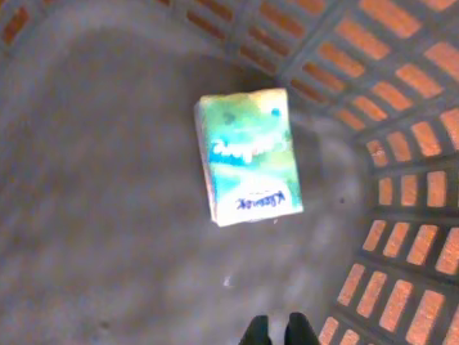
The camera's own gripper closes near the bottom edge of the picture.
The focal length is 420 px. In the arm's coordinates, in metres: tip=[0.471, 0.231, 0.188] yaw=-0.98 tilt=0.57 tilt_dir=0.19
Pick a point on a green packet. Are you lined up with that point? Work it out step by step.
Green packet: pixel (243, 122)
Where the gripper would land: (214, 258)
Gap right in the image ≈ 0.011 m
Gap up in the image ≈ 0.078 m
Image right, in the arm's axes = (cos(yaw), sin(yaw)) = (cos(-0.98), sin(-0.98)) = (0.557, -0.830)
Image up, in the arm's axes = (-sin(yaw), cos(yaw)) = (0.830, 0.557)
Move = gap right × image right + gap up × image up = 0.011 × (0.557, -0.830) + 0.078 × (0.830, 0.557) = (0.071, 0.034) m
Goal = tip + move = (0.471, 0.231) + (0.071, 0.034) = (0.542, 0.265) m
Length of the move = √(0.071² + 0.034²) = 0.079 m
Lined up (within 0.02 m)? 0.079 ≥ 0.02, so no
